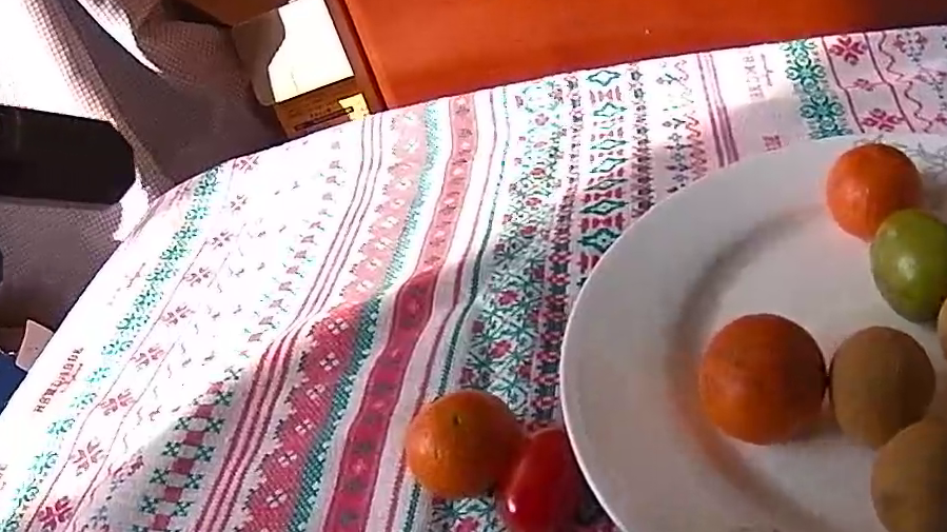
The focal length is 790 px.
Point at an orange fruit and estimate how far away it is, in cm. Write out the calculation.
Position in the image: (762, 365)
Opposite edges: (762, 314), (762, 444)
Span in pixels = 444 − 314 = 130 px
True span ≈ 3.1 cm
Distance from the camera = focal length × true span / span in pixels = 790 × 3.1 / 130 = 18.8 cm
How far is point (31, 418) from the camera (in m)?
0.31
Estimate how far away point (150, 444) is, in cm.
26.6
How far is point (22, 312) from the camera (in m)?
0.58
